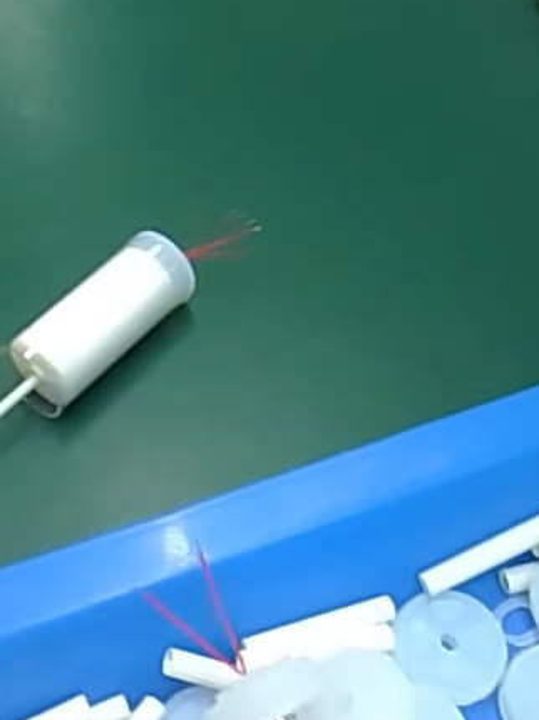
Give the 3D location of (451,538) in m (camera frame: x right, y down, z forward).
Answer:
(0.035, 0.035, 0.187)

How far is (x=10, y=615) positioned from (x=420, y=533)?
0.079m

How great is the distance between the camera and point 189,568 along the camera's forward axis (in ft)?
0.544

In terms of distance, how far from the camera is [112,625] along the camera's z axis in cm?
16.3

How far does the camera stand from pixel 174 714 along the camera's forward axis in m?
0.169

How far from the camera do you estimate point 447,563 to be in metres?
0.186

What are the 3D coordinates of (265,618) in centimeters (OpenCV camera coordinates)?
(-0.1, 4.8, 17.5)

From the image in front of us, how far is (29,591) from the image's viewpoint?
16.0 cm

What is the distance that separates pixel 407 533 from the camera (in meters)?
0.183

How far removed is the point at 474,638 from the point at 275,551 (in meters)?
0.043

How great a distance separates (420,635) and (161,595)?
5.2 centimetres

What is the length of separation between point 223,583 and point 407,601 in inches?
1.59

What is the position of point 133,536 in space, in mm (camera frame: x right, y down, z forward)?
(-25, 32, 168)

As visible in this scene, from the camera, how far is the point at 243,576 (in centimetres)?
17.0

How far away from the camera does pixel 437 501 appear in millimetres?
183

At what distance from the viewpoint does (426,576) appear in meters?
0.186
